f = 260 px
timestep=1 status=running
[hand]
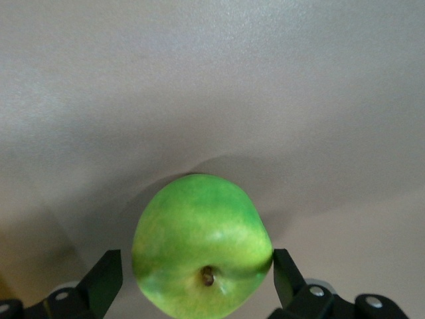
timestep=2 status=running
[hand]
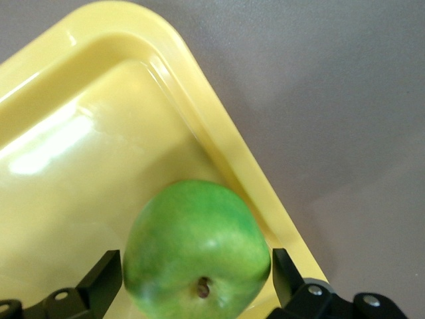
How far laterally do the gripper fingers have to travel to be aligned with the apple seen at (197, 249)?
right 0.3 cm
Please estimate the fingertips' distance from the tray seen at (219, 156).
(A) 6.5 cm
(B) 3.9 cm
(A) 6.5 cm
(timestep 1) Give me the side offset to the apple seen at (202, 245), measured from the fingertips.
right 0.5 cm
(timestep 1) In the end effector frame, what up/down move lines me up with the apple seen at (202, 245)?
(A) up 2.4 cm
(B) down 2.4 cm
(A) up 2.4 cm
